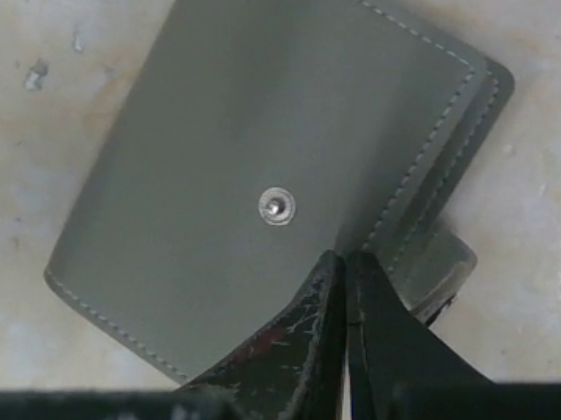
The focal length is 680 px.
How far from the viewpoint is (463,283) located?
16.9cm

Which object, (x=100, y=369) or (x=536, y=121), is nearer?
(x=536, y=121)

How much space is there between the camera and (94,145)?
0.614 ft

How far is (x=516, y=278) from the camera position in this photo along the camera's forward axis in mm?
166

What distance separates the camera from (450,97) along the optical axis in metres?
0.141

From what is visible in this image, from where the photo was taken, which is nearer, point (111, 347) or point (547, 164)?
point (547, 164)

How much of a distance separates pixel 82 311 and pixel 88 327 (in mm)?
20

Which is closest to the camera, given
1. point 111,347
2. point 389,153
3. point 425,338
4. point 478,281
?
point 425,338

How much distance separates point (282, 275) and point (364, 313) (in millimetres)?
56

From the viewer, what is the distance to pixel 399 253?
155 millimetres

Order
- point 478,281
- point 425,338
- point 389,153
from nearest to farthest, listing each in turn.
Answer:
point 425,338, point 389,153, point 478,281

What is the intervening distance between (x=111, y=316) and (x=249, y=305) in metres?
0.038

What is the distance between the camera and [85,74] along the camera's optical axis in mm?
184

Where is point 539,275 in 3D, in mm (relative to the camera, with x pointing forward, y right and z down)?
(165, 66, 17)

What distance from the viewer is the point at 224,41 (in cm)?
15.9

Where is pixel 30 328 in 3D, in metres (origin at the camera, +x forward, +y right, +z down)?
(0.203, -0.070, 0.033)

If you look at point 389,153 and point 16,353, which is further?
point 16,353

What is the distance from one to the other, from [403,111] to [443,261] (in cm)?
4.1

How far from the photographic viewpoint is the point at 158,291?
0.172 metres

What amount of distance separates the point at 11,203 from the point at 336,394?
14.7cm

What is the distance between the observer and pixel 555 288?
0.164 m

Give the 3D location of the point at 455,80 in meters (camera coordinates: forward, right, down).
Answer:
(0.140, 0.038, -0.028)

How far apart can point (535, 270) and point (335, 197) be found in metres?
0.056
